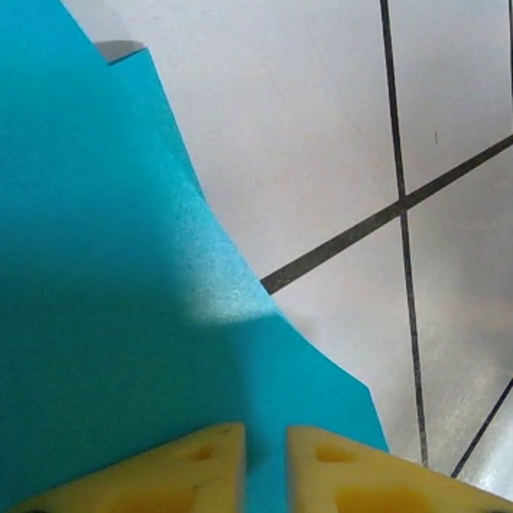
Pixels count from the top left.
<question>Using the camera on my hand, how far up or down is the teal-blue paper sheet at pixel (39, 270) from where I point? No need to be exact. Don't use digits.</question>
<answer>Up: four centimetres.</answer>
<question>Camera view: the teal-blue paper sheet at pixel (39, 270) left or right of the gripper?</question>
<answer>Left.</answer>
